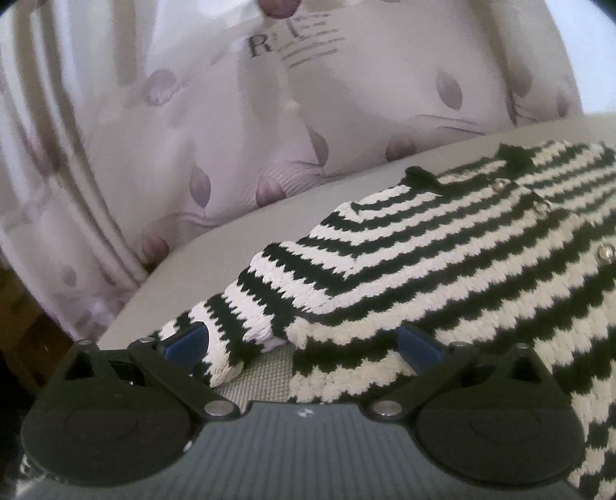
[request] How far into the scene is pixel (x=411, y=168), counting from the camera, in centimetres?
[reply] 34.9
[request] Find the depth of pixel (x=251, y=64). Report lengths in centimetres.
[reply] 41.9
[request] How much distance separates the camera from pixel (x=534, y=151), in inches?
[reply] 10.6
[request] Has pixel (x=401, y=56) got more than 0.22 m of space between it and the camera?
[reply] yes
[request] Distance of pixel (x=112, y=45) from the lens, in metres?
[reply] 0.347
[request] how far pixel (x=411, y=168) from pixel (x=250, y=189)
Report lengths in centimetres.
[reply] 30.9
